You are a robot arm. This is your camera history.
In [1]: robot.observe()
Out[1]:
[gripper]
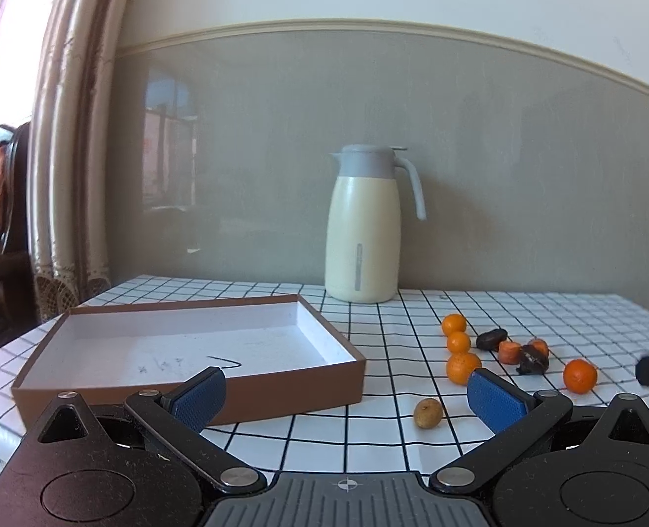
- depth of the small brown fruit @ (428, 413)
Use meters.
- around 0.287 metres
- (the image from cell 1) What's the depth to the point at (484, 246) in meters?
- around 0.731 metres
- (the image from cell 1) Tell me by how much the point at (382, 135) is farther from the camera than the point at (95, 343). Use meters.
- around 0.305 metres
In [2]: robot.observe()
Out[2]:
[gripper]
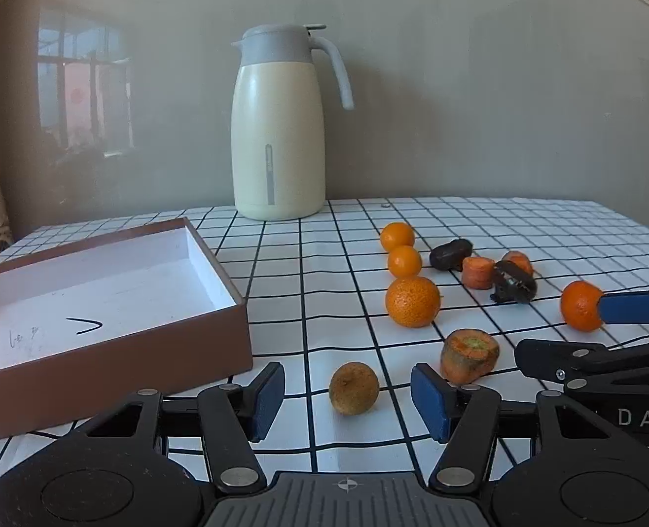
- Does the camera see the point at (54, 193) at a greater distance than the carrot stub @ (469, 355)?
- yep
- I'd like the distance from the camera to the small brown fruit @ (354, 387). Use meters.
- around 0.177 metres
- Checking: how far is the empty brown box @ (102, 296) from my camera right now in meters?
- around 0.303 metres
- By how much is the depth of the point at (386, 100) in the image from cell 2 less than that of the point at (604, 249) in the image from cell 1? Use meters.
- 0.130 metres
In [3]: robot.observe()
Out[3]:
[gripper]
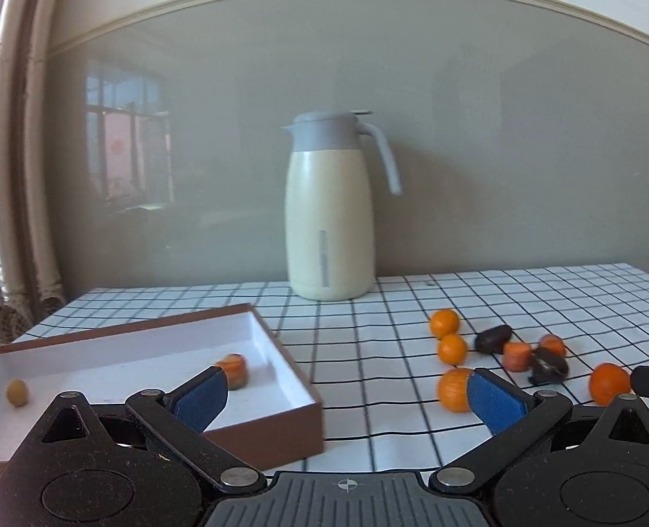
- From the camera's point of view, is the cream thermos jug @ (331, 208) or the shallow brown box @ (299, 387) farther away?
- the cream thermos jug
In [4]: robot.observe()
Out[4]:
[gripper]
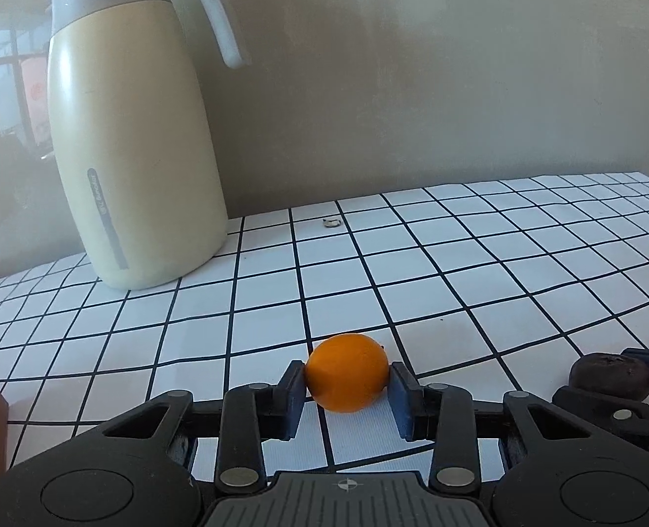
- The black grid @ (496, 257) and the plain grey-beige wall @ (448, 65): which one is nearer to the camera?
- the black grid
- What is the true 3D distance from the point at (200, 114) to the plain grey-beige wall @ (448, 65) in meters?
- around 0.256 metres
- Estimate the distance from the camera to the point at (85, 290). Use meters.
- around 0.286 metres
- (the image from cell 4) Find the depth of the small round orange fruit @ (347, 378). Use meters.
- around 0.136 metres
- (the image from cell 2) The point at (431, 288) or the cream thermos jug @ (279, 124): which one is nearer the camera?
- the point at (431, 288)
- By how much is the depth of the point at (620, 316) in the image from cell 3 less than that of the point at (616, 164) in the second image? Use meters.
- 0.225 metres
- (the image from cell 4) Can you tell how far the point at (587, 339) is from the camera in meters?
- around 0.171 metres
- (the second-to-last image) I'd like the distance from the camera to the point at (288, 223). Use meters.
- around 0.547 metres
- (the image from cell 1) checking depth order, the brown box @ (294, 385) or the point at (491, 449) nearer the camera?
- the point at (491, 449)
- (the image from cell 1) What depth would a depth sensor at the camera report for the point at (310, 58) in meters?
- around 0.697 metres
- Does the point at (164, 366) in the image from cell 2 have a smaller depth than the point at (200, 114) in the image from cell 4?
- yep
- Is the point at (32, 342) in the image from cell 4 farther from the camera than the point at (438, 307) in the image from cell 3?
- nope
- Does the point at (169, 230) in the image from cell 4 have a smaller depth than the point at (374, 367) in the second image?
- nope
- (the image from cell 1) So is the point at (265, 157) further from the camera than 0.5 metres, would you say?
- yep
